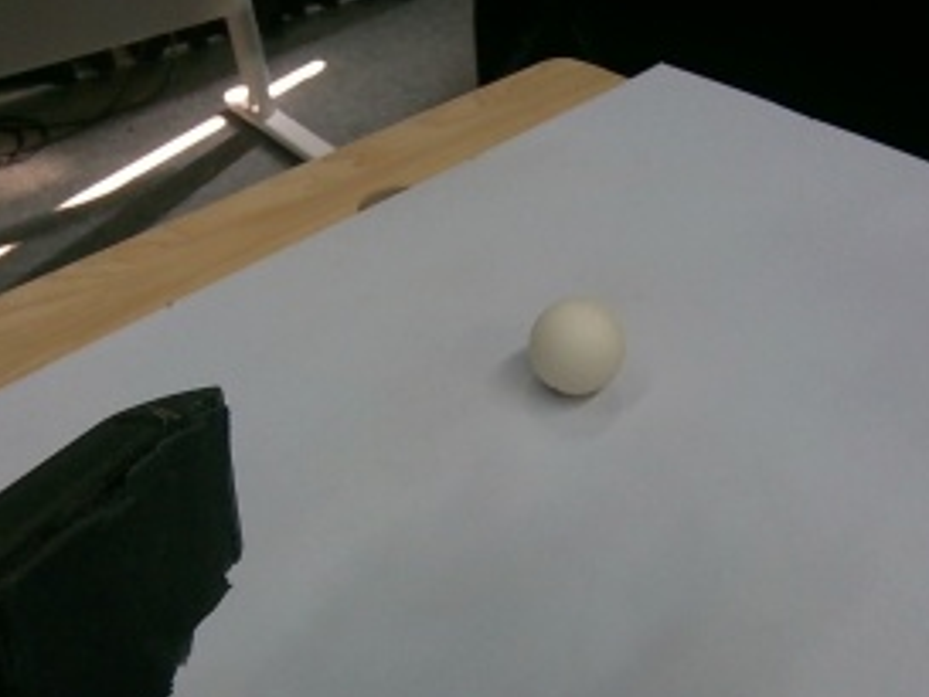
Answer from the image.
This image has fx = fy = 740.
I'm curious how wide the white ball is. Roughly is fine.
The white ball measures 4 centimeters across.
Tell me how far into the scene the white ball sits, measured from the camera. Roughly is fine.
In this image, the depth of the white ball is roughly 30 centimeters.
